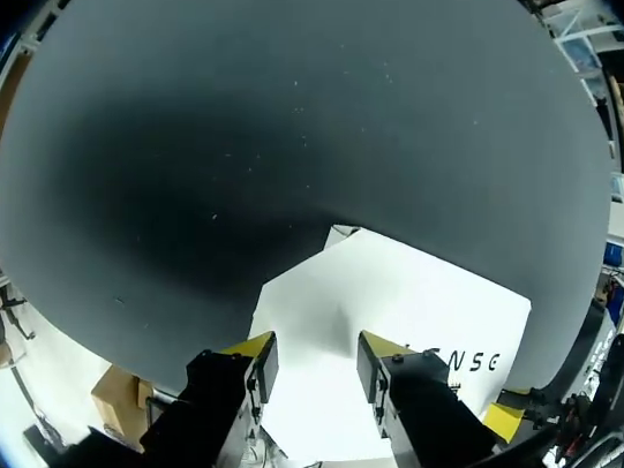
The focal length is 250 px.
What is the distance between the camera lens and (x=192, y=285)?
15.5cm

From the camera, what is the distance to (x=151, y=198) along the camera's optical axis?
14.3 cm

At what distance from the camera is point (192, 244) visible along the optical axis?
0.151 m

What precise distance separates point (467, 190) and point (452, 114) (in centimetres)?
6.6

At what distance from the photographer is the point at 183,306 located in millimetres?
156

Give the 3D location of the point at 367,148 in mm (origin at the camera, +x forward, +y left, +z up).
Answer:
(157, -37, 59)

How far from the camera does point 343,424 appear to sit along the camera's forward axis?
124 millimetres

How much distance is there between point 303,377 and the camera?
122mm

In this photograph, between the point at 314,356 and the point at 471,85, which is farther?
the point at 471,85

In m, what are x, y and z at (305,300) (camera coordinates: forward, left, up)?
(0.124, 0.004, -0.035)

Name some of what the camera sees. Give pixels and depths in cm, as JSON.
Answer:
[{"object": "white lid", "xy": [399, 311], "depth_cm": 13.3}]

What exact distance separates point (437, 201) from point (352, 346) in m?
0.124

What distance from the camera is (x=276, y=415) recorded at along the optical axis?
0.390 ft

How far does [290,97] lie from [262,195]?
0.230 ft

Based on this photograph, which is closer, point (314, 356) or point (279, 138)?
point (314, 356)

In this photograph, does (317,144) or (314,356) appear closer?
(314,356)

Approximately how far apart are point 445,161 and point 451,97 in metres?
0.062

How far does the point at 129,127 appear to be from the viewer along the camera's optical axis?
0.132m
